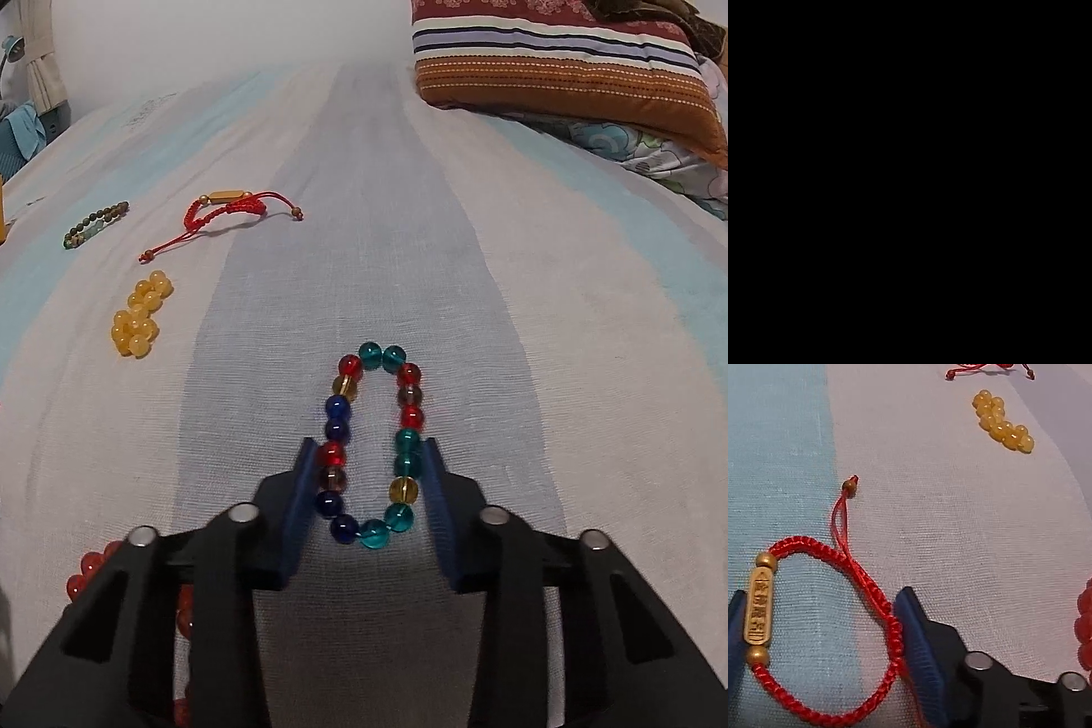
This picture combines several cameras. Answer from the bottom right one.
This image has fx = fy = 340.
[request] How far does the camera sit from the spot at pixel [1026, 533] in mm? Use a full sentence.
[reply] In this image, the depth of the spot at pixel [1026, 533] is roughly 157 mm.
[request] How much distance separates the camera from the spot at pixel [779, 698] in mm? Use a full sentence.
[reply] Along the camera's viewing axis, the spot at pixel [779, 698] is 90 mm out.
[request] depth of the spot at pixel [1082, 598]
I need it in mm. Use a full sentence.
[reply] The estimated depth of the spot at pixel [1082, 598] from the camera is 145 mm.
